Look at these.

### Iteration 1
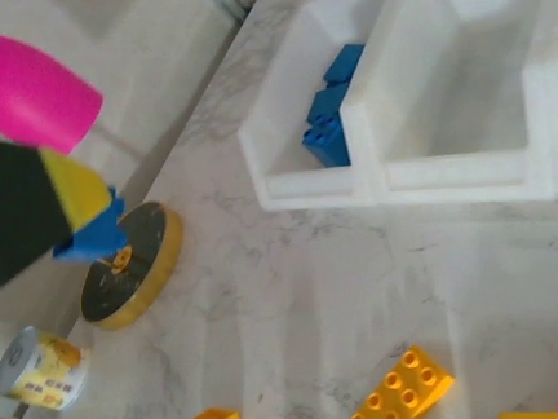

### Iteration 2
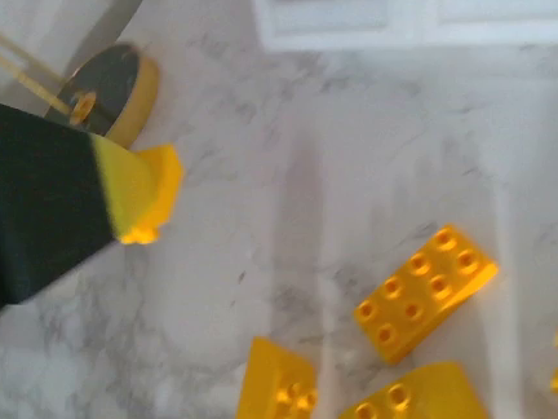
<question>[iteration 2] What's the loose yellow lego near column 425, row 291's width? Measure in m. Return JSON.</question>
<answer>{"estimate_m": 0.031}</answer>
